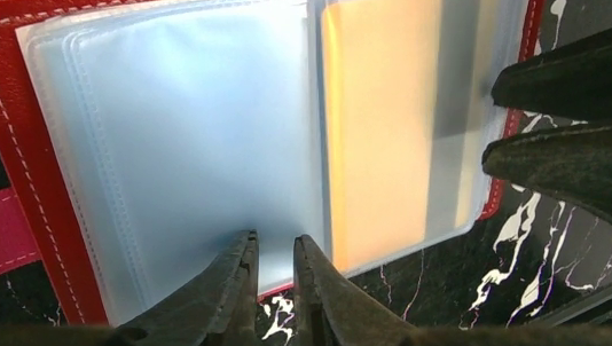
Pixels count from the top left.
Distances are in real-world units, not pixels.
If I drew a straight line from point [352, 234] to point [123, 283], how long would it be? 7.0 cm.
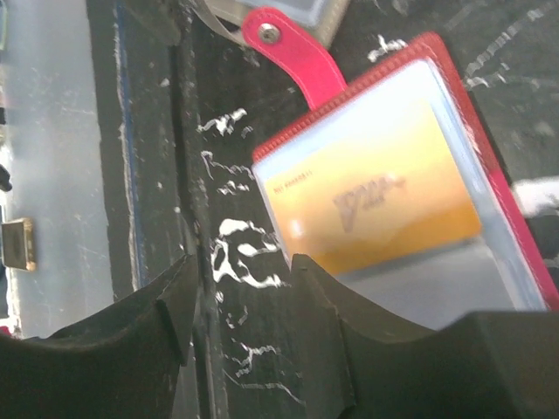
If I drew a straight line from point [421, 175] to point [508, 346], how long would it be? 11.7 cm.
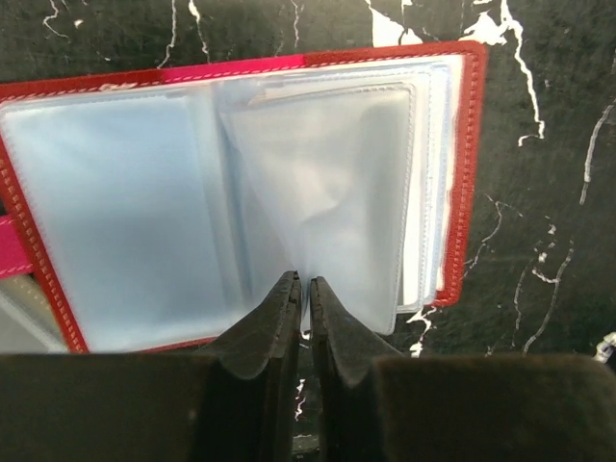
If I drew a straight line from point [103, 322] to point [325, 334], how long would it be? 10.4 cm.
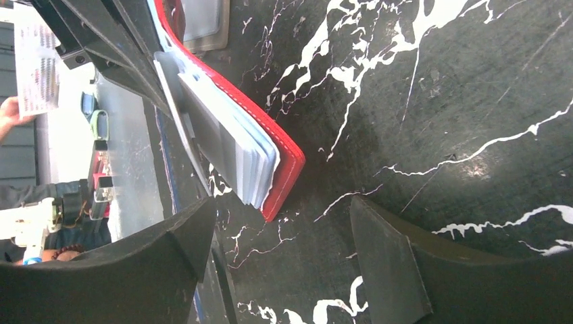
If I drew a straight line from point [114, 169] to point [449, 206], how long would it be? 76.5 cm.
